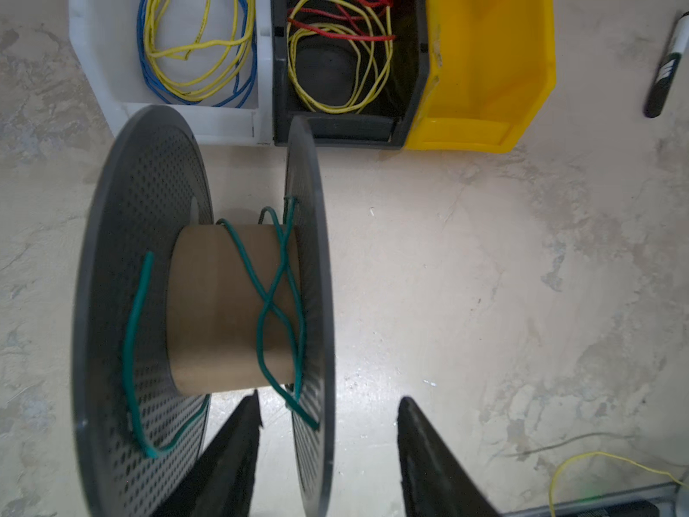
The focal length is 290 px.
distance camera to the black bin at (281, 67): 7.9 inches
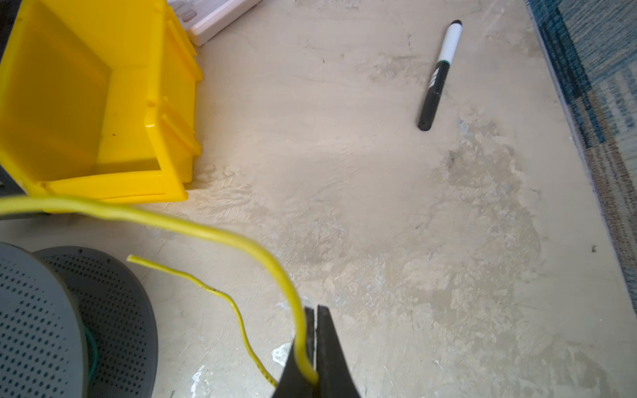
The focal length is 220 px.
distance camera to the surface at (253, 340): 7.8 inches
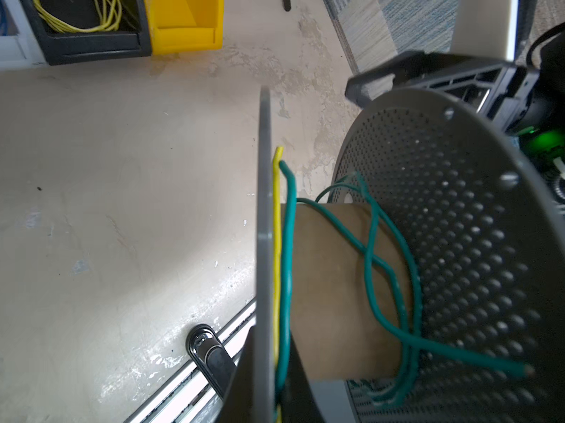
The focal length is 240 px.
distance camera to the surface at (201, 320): 13.7 inches
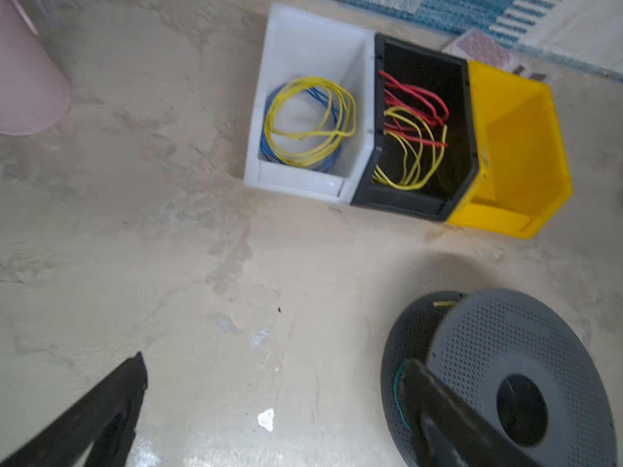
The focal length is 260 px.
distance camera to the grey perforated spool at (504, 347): 11.0 inches
